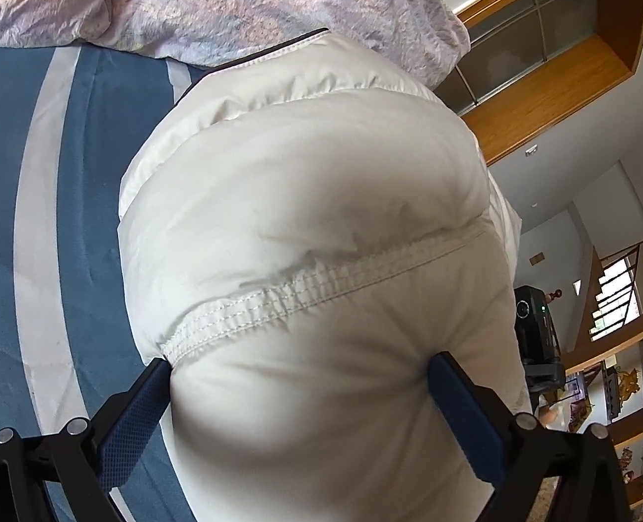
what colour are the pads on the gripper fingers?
the pads are dark blue.

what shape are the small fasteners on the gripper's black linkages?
round

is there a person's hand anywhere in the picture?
no, none in view

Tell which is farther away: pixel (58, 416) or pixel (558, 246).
pixel (558, 246)

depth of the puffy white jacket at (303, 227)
9.0 cm

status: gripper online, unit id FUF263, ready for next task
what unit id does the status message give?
the unit id is FUF263.

